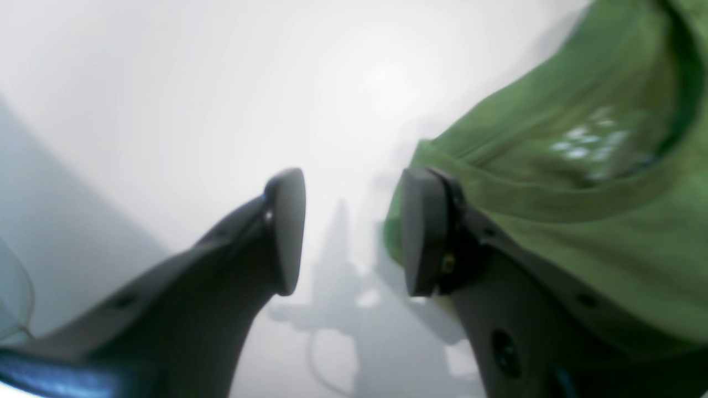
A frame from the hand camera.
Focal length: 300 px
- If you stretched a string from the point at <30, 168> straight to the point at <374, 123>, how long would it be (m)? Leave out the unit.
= 0.277
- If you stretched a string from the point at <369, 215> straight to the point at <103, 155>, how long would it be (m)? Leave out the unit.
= 0.201
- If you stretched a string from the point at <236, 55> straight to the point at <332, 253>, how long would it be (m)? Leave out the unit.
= 0.141
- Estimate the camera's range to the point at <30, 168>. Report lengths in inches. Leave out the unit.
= 9.2
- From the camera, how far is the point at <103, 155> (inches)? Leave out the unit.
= 8.6
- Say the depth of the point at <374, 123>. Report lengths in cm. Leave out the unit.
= 18.2
